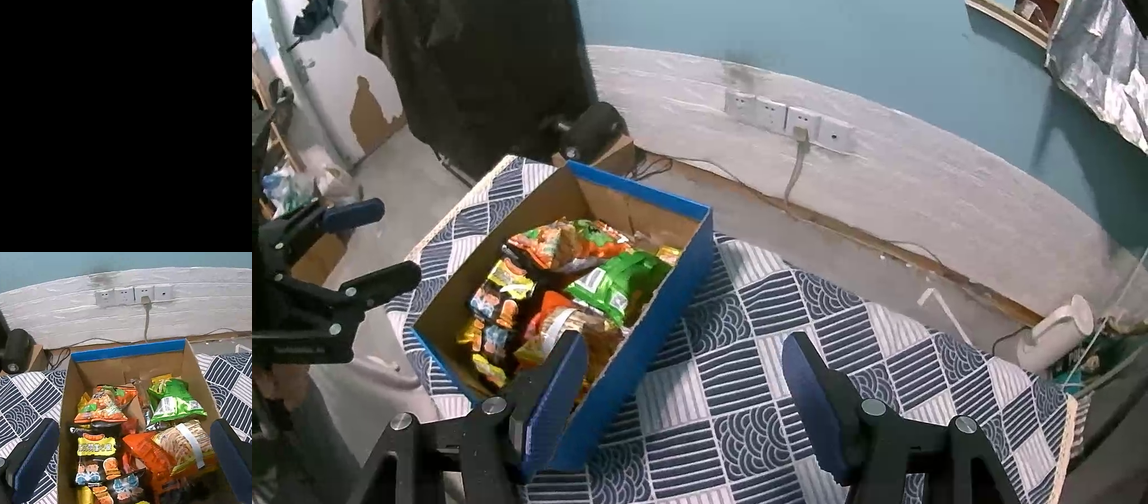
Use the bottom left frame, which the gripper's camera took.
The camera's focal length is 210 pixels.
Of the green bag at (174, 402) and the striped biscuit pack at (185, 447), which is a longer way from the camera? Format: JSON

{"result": "green bag"}

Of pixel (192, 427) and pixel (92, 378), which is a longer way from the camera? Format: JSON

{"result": "pixel (92, 378)"}

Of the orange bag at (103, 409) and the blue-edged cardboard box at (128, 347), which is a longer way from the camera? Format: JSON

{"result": "blue-edged cardboard box"}

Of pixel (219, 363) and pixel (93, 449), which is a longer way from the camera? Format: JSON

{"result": "pixel (219, 363)"}

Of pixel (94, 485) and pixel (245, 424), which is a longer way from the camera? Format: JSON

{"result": "pixel (245, 424)"}

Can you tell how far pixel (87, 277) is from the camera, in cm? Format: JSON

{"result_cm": 75.9}

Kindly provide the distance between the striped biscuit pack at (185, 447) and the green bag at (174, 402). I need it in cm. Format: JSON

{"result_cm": 8.0}

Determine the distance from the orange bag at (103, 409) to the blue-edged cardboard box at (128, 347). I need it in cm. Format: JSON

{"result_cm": 12.5}

